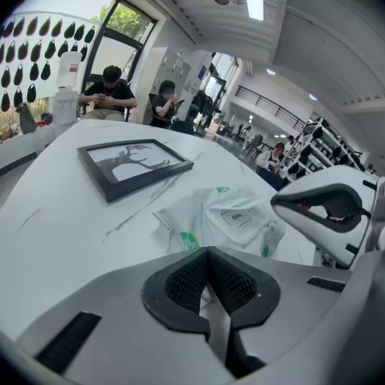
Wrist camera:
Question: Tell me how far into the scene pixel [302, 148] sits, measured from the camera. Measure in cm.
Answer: Pixel [302, 148] sits about 146.9 cm away.

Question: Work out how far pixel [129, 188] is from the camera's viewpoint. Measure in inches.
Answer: Roughly 5.8 in from the viewpoint.

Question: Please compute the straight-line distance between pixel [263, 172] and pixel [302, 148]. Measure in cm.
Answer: I'd say 97.8 cm.

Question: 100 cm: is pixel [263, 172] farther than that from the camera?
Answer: Yes

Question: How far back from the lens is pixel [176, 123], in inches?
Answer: The depth is 66.5 in.

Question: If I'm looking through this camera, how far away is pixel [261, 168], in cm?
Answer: It's 179.8 cm away.

